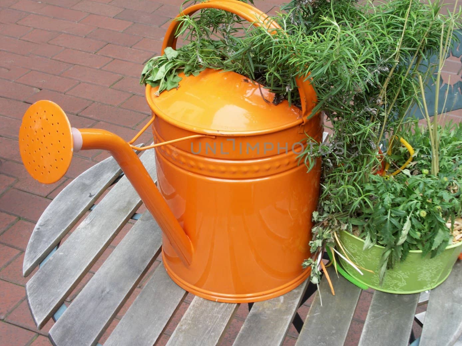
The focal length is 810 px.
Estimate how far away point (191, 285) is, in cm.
113.8
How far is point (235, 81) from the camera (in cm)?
103.2
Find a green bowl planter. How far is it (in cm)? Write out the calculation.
Pixel: (404, 270)
Endpoints: (343, 268), (456, 260)
Span in the image = √((456 - 343)² + (268 - 260)²) = 113 px
Real span ≈ 15.3 cm
Depth = focal length · real span / span in the image = 810 · 15.3 / 113 = 109.7 cm
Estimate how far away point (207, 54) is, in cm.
108.6
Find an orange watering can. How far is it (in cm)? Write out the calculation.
Pixel: (210, 175)
Endpoints: (40, 101), (308, 239)
Span in the image = √((308 - 40)² + (239 - 101)²) = 301 px
Real span ≈ 38.6 cm
Depth = focal length · real span / span in the image = 810 · 38.6 / 301 = 103.9 cm
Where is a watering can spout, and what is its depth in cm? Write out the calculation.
Pixel: (66, 140)
Endpoints: (23, 118), (193, 250)
Span in the image = √((193 - 23)² + (250 - 118)²) = 215 px
Real span ≈ 24.6 cm
Depth = focal length · real span / span in the image = 810 · 24.6 / 215 = 92.7 cm
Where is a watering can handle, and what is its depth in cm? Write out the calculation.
Pixel: (257, 21)
Endpoints: (194, 4), (316, 97)
Span in the image = √((316 - 194)² + (97 - 4)²) = 153 px
Real span ≈ 19.0 cm
Depth = focal length · real span / span in the image = 810 · 19.0 / 153 = 100.6 cm
